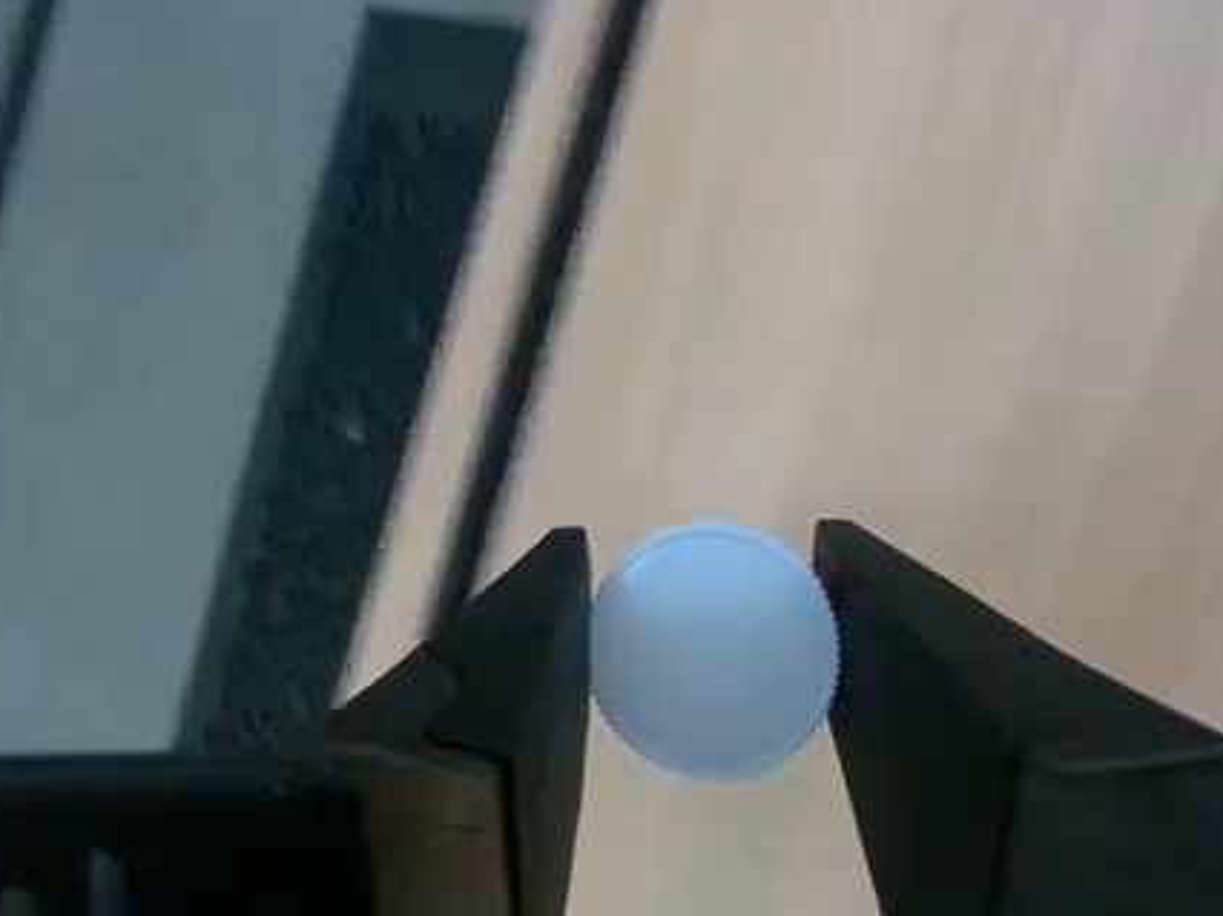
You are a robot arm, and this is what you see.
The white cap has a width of 24 mm.
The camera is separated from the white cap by 92 mm.
